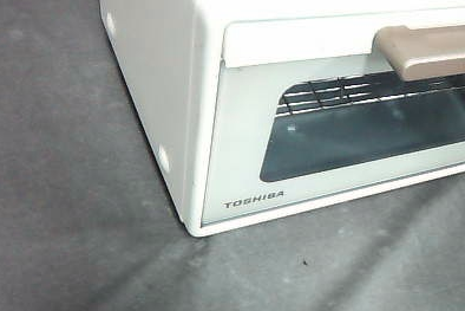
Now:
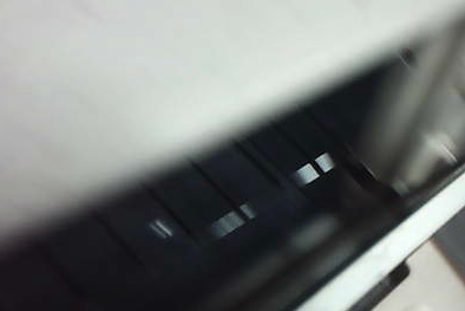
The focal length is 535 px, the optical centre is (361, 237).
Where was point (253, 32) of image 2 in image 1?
out of view
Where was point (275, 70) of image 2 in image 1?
out of view
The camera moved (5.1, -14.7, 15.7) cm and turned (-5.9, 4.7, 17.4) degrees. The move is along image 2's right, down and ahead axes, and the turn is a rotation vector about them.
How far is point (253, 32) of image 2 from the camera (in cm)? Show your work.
In image 1: out of view, so can't triangulate
Depth by eye ≈ 13.3 cm
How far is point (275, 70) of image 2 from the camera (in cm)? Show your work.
In image 1: out of view, so can't triangulate
Depth by eye ≈ 12.8 cm
